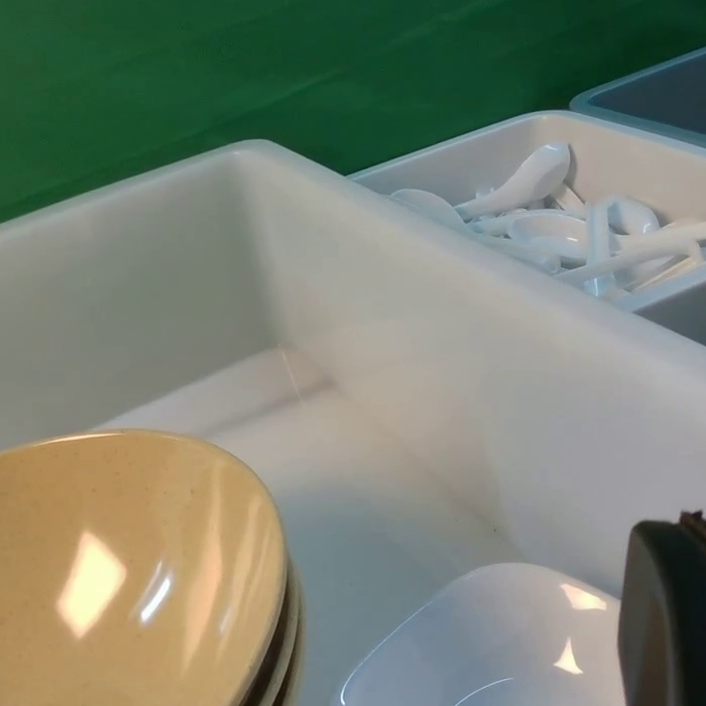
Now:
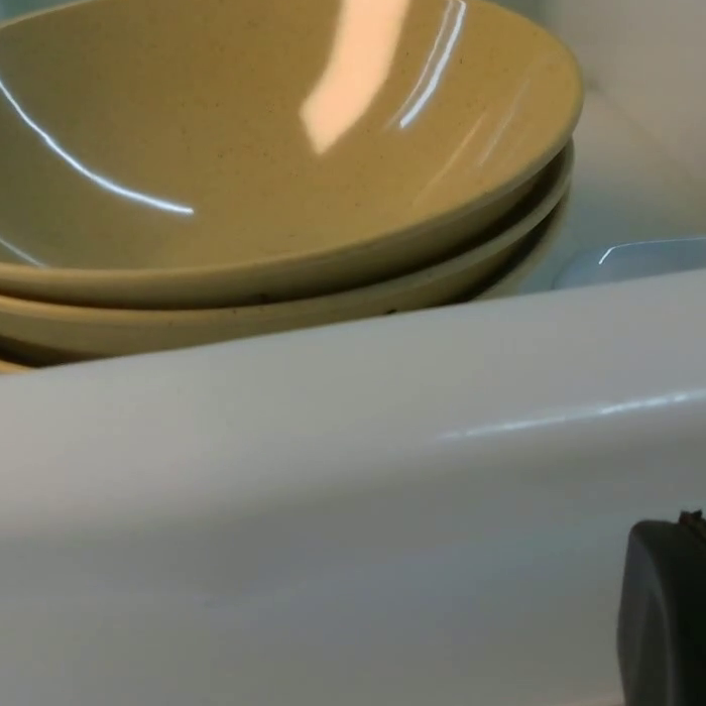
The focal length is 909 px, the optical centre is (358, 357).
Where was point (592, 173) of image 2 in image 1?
[350, 486]
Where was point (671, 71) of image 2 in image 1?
[385, 385]
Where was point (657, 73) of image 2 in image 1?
[375, 385]
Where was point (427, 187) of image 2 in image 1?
[196, 612]
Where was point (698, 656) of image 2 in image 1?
on the gripper
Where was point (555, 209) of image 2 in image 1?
[294, 651]
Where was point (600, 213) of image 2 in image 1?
[364, 529]
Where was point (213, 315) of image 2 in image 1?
out of view
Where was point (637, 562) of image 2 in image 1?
on the gripper
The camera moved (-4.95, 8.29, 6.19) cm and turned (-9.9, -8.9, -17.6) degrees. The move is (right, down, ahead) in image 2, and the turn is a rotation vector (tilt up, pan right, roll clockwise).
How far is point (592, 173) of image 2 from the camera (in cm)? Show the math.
Match in image 1: (350, 486)
Lens distortion: small
With the camera's turn undone = (350, 486) rotated by (9.9, 8.9, 17.6) degrees = (475, 344)
Disparity in y = 344 - 173 = 171 px
Pixels from centre = 344 - 357 = -13 px
Depth = (focal length * move down - pixels from centre * move ahead) / disparity = (909 * 8.29 - (-13) * 6.19) / 171 = (7535.61 - (-80.47)) / 171 = 7616.08 / 171 = 44.5 cm
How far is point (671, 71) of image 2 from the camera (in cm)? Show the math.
Match in image 1: (385, 385)
Lens distortion: small
With the camera's turn undone = (385, 385) rotated by (9.9, 8.9, 17.6) degrees = (541, 258)
Disparity in y = 258 - 71 = 187 px
Pixels from centre = 258 - 357 = -99 px
Depth = (focal length * move down - pixels from centre * move ahead) / disparity = (909 * 8.29 - (-99) * 6.19) / 187 = (7535.61 - (-612.81)) / 187 = 8148.42 / 187 = 43.6 cm
